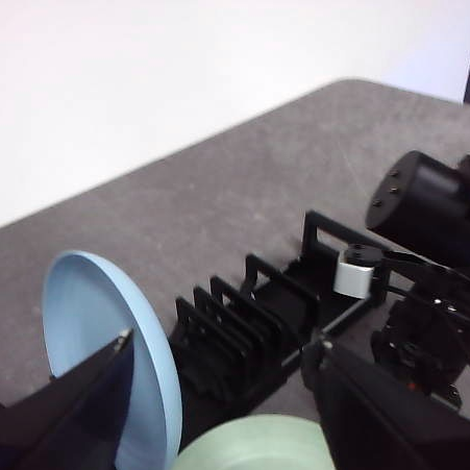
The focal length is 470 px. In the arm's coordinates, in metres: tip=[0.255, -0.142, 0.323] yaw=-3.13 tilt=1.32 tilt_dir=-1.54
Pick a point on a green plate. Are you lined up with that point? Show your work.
Green plate: pixel (256, 459)
Going straight down, the gripper lands: below the image
Gap right in the image ≈ -0.003 m
Gap up in the image ≈ 0.160 m
Image right, in the arm's axes = (cos(yaw), sin(yaw)) = (cos(-3.13), sin(-3.13)) = (-1.000, -0.012)
Image up, in the arm's axes = (-sin(yaw), cos(yaw)) = (0.012, -1.000)
Move = gap right * image right + gap up * image up = -0.003 * (-1.000, -0.012) + 0.160 * (0.012, -1.000) = (0.005, -0.160) m
Target = tip + move = (0.255, -0.142) + (0.005, -0.160) = (0.260, -0.302) m
Distance to move = sqrt(0.005^2 + (-0.160)^2) = 0.160 m
Lined up (within 0.02 m)? 0.160 >= 0.02, so no
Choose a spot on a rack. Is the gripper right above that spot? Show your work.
Rack: pixel (267, 314)
Going straight down, the gripper lands: below the image
Gap right in the image ≈ 0.019 m
Gap up in the image ≈ 0.262 m
Image right, in the arm's axes = (cos(yaw), sin(yaw)) = (cos(-3.13), sin(-3.13)) = (-1.000, -0.012)
Image up, in the arm's axes = (-sin(yaw), cos(yaw)) = (0.012, -1.000)
Move = gap right * image right + gap up * image up = 0.019 * (-1.000, -0.012) + 0.262 * (0.012, -1.000) = (-0.016, -0.262) m
Target = tip + move = (0.255, -0.142) + (-0.016, -0.262) = (0.239, -0.404) m
Distance to move = sqrt((-0.016)^2 + (-0.262)^2) = 0.262 m
Lined up (within 0.02 m)? 0.262 >= 0.02, so no
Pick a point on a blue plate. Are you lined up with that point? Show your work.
Blue plate: pixel (91, 324)
Going straight down, the gripper lands: below the image
Gap right in the image ≈ -0.144 m
Gap up in the image ≈ 0.238 m
Image right, in the arm's axes = (cos(yaw), sin(yaw)) = (cos(-3.13), sin(-3.13)) = (-1.000, -0.012)
Image up, in the arm's axes = (-sin(yaw), cos(yaw)) = (0.012, -1.000)
Move = gap right * image right + gap up * image up = -0.144 * (-1.000, -0.012) + 0.238 * (0.012, -1.000) = (0.147, -0.236) m
Target = tip + move = (0.255, -0.142) + (0.147, -0.236) = (0.402, -0.378) m
Distance to move = sqrt(0.147^2 + (-0.236)^2) = 0.278 m
Lined up (within 0.02 m)? 0.278 >= 0.02, so no
